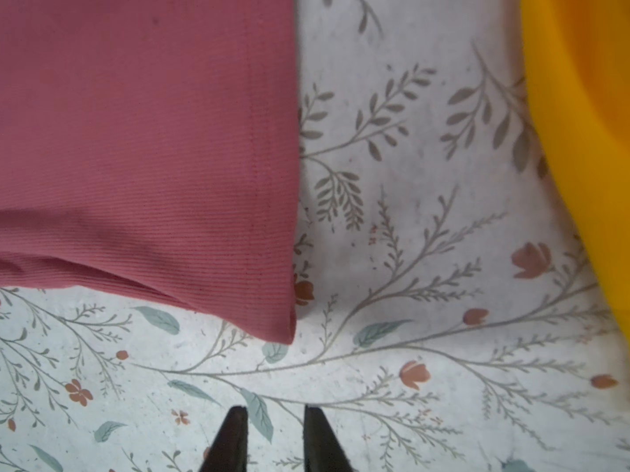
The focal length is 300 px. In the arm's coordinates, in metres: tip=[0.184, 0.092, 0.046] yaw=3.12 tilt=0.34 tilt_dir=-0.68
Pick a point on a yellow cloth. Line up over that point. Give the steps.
Yellow cloth: pixel (612, 53)
Where the gripper would land: (301, 355)
Gap right in the image ≈ 0.078 m
Gap up in the image ≈ 0.102 m
Image right, in the arm's axes = (cos(yaw), sin(yaw)) = (cos(3.12), sin(3.12)) = (-1.000, 0.022)
Image up, in the arm's axes = (-sin(yaw), cos(yaw)) = (-0.022, -1.000)
Move = gap right × image right + gap up × image up = 0.078 × (-1.000, 0.022) + 0.102 × (-0.022, -1.000) = (-0.080, -0.100) m
Goal = tip + move = (0.184, 0.092) + (-0.080, -0.100) = (0.104, -0.008) m
Length of the move = √((-0.080)² + (-0.100)²) = 0.128 m
Lined up already (within 0.02 m)? 0.128 ≥ 0.02, so no
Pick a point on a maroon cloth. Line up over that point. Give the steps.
Maroon cloth: pixel (78, 137)
Where the gripper would land: (301, 355)
Gap right in the image ≈ -0.088 m
Gap up in the image ≈ 0.086 m
Image right, in the arm's axes = (cos(yaw), sin(yaw)) = (cos(3.12), sin(3.12)) = (-1.000, 0.022)
Image up, in the arm's axes = (-sin(yaw), cos(yaw)) = (-0.022, -1.000)
Move = gap right × image right + gap up × image up = -0.088 × (-1.000, 0.022) + 0.086 × (-0.022, -1.000) = (0.086, -0.088) m
Goal = tip + move = (0.184, 0.092) + (0.086, -0.088) = (0.270, 0.004) m
Length of the move = √(0.086² + (-0.088)²) = 0.123 m
Lined up already (within 0.02 m)? 0.123 ≥ 0.02, so no
